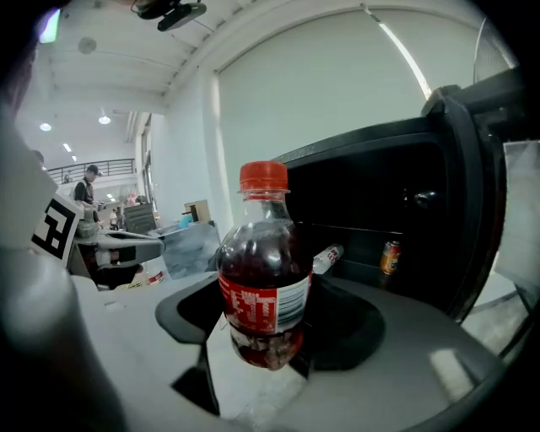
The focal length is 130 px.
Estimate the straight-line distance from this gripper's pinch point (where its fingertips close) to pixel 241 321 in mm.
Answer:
47

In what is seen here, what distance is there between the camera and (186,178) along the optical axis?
4.220 ft

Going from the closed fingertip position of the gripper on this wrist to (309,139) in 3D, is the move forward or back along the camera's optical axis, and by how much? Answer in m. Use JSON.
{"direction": "forward", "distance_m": 0.622}

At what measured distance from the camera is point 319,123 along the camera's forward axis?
0.67 metres

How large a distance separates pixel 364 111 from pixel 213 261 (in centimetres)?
123.5

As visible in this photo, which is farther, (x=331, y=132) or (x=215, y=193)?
(x=215, y=193)

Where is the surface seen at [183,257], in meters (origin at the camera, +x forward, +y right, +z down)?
(0.858, -0.672, 0.348)

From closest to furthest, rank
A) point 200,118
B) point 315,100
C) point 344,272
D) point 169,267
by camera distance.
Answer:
point 344,272 → point 315,100 → point 169,267 → point 200,118

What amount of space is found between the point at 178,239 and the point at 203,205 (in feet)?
1.45

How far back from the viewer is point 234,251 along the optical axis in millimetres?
64

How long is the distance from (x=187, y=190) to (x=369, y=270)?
1.68m

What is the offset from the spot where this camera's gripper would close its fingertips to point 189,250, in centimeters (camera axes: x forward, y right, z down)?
(80.0, -63.6, 24.3)

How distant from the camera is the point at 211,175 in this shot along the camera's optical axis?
3.606ft

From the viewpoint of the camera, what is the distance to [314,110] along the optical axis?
0.65 m

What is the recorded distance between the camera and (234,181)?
3.919 feet

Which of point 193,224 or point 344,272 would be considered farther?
point 193,224

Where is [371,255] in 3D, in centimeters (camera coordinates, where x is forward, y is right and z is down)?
(36.4, 36.1, 14.7)

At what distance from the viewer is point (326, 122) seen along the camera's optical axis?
0.64 m

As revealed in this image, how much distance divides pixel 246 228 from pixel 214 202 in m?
1.19

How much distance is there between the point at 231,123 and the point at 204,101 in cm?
41.1

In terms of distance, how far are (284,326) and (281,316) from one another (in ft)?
0.04

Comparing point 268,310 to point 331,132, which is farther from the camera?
point 331,132

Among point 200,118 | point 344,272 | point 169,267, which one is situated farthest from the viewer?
point 200,118

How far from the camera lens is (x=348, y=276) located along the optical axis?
0.37 meters

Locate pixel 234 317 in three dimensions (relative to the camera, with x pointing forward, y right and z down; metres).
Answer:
(0.064, -0.021, 0.065)

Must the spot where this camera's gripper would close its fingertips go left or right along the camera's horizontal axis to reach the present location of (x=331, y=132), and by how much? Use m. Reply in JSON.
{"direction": "right", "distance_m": 0.381}

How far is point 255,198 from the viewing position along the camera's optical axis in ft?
0.23
